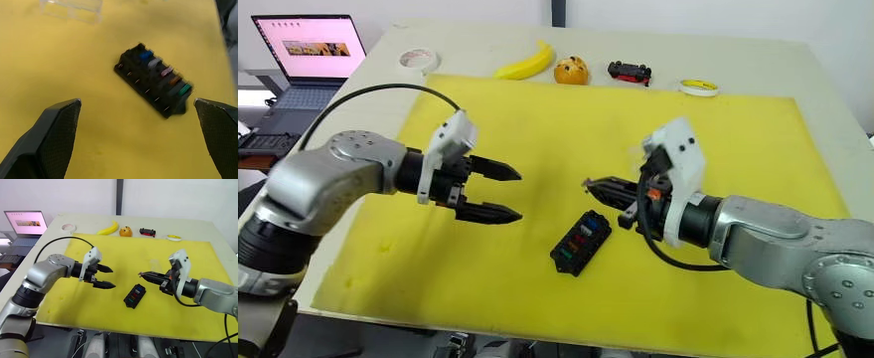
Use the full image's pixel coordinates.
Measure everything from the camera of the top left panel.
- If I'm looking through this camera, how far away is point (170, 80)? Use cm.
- 20.4 centimetres
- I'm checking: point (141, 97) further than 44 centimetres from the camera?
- No
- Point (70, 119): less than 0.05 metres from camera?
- No
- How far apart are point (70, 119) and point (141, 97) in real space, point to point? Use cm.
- 14.1 centimetres
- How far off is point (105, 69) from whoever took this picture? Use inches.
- 9.0 inches
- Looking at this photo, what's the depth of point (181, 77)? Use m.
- 0.205 metres
